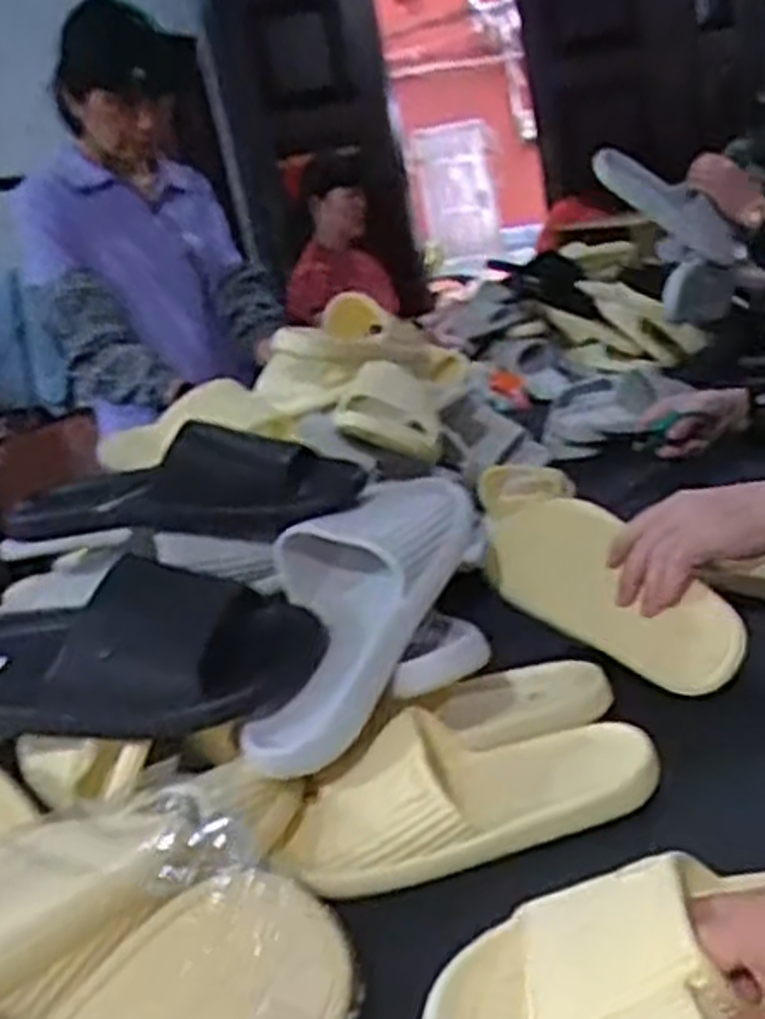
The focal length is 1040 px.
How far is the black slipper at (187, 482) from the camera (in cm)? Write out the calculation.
Edge pixels: (23, 502), (356, 500)
True span across the view ≈ 25.2 cm
Span in the image = √((356 - 23)² + (502 - 500)²) = 333 px
Distance from the camera = focal length · true span / span in the image = 1040 · 25.2 / 333 = 78.7 cm
